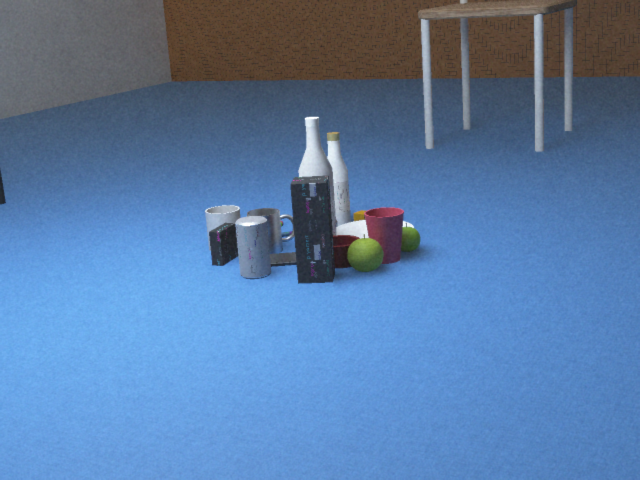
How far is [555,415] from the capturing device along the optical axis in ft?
4.410

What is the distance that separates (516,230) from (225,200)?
890 mm

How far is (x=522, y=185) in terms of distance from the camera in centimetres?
269.6

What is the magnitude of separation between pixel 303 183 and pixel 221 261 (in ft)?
1.061

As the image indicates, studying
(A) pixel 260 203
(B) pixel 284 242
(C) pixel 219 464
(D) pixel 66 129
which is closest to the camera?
(C) pixel 219 464

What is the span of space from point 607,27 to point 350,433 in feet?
12.957

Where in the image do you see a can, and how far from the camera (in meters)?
(253, 247), 2.014 meters

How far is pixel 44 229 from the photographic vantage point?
2.582m

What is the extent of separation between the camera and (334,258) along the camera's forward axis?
81.27 inches

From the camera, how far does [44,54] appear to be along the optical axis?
511.7cm

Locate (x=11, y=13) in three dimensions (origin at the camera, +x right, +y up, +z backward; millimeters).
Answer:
(-1552, 1139, -4897)

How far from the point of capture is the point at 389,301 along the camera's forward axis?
1.845 meters

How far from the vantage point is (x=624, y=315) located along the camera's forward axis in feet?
5.550

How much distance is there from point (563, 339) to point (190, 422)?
63.0cm

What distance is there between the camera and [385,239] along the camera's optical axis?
2056 millimetres

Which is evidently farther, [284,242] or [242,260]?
[284,242]

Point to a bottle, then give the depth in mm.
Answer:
(339, 179), 2354 mm

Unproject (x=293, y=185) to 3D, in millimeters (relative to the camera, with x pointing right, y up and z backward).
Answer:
(-53, 108, -1931)

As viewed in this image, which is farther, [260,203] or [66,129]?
[66,129]
